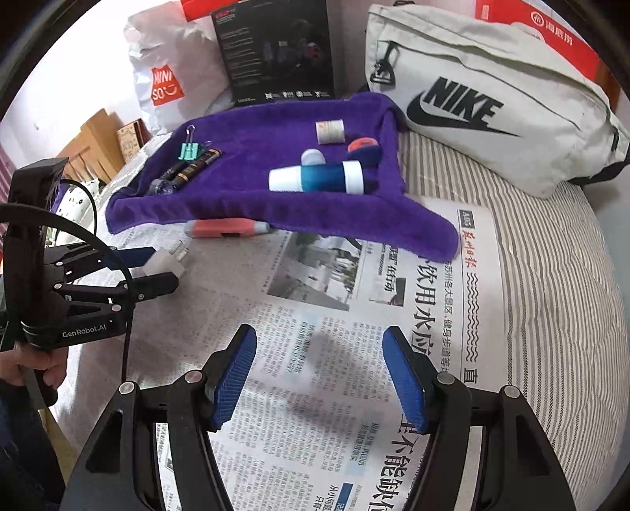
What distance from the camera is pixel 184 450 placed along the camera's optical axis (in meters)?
0.042

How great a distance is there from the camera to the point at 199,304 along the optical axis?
0.176m

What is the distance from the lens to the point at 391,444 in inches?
4.31

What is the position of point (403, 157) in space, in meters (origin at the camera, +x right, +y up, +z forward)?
(0.098, 0.128, 0.251)

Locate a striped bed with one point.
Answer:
(551, 252)

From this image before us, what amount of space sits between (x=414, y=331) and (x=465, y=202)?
0.494 ft

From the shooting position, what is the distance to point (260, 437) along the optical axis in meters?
0.119

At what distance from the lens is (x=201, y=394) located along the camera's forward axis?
6.7 centimetres

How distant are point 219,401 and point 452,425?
0.237 feet

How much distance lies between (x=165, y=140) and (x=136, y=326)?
1.411ft

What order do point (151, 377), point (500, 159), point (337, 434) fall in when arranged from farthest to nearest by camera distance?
1. point (500, 159)
2. point (151, 377)
3. point (337, 434)

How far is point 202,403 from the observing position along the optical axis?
64 mm

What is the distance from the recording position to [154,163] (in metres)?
0.272

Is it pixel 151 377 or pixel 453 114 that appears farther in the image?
pixel 453 114

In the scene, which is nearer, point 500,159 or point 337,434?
point 337,434

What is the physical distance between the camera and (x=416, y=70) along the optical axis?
0.667 feet

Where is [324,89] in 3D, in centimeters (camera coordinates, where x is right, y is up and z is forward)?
(0.7, 31.4, 34.4)

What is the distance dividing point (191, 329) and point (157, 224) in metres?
0.157
